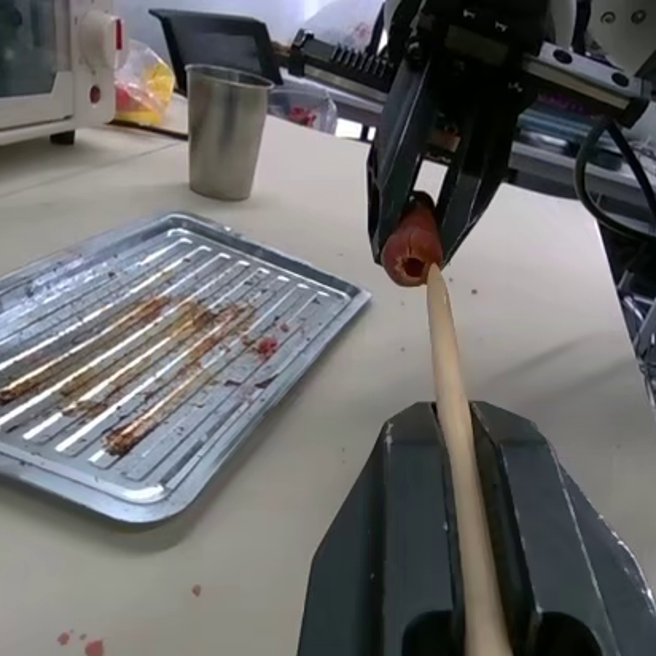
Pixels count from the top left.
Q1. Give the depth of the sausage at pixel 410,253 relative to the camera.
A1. 16.7 centimeters

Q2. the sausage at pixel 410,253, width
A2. 1.5 centimeters

